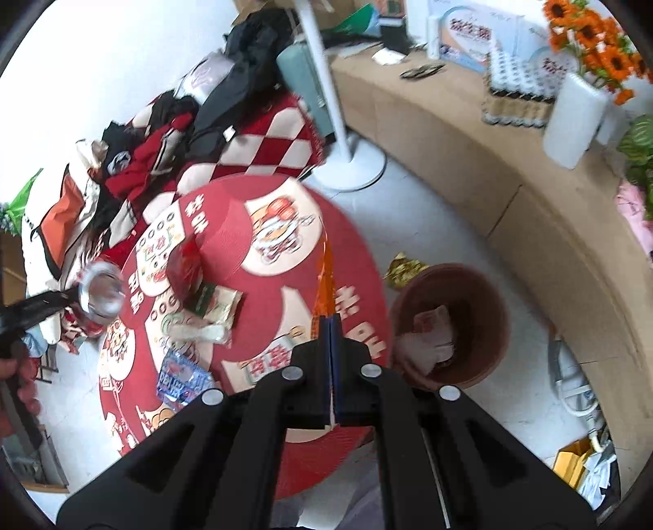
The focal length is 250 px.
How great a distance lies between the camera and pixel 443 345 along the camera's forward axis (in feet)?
1.90

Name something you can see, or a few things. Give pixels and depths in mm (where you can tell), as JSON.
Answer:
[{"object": "white fan stand", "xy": [347, 162], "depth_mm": 953}, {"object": "white vase", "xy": [571, 122]}, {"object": "round red desk", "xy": [229, 228], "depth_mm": 407}, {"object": "pale floor", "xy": [429, 215], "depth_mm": 818}, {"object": "curved tan counter", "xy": [469, 135], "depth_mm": 383}, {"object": "bottle pack", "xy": [518, 97]}]

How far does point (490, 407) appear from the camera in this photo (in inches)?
20.94

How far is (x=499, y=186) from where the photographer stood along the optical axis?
394mm

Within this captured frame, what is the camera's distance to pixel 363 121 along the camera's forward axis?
705 mm

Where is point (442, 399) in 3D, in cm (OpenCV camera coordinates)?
(3.6, 4.3, 6.3)

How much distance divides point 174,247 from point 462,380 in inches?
23.56

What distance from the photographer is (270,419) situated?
0.189 ft

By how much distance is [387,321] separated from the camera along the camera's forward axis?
0.963ft

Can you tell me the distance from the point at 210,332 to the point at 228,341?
29mm

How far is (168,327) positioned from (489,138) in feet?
2.23

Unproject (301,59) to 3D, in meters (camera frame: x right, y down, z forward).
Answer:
(-0.080, -0.627, 0.594)

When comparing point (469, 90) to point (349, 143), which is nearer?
point (469, 90)

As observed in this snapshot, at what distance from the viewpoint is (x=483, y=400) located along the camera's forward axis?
0.55 m

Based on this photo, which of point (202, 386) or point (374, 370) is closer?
point (374, 370)

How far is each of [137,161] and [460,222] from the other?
1.15m

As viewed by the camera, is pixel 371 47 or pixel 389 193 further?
pixel 389 193

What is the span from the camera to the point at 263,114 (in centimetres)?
71.9
